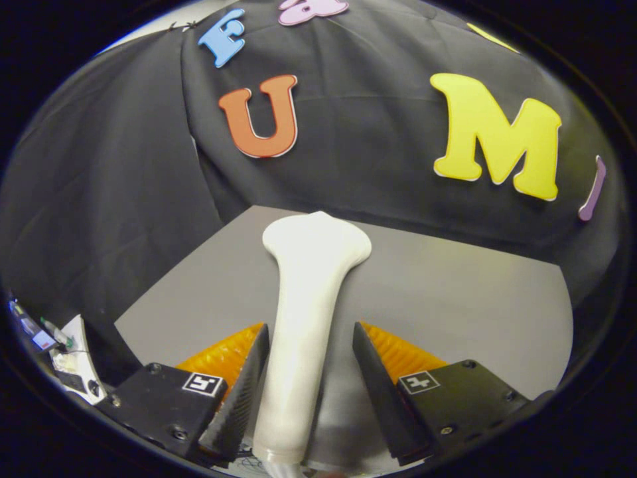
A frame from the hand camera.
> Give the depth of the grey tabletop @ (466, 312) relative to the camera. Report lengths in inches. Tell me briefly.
I'd say 6.7 inches.
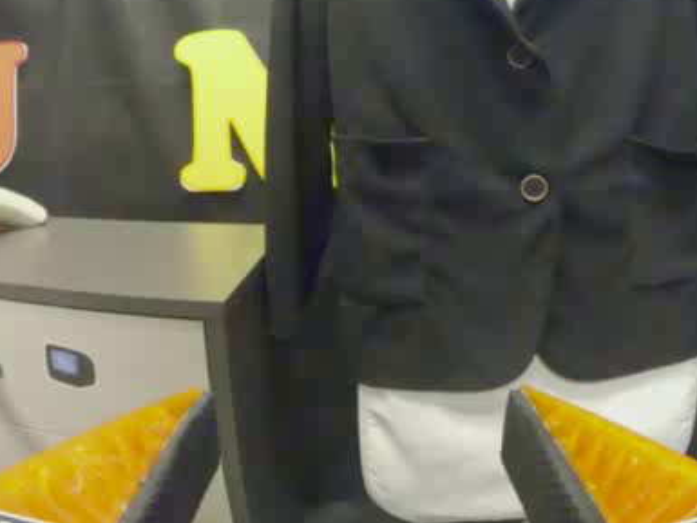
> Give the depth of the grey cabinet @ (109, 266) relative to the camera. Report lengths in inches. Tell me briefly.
I'd say 19.8 inches.
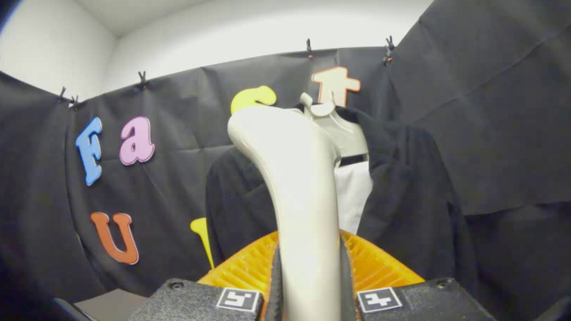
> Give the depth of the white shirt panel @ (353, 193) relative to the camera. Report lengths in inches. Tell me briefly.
I'd say 12.9 inches.
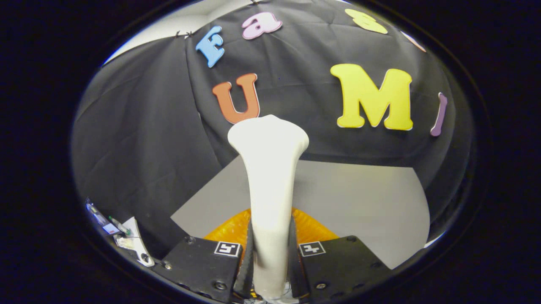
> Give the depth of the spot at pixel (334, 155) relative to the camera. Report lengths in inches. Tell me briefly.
I'd say 24.6 inches.
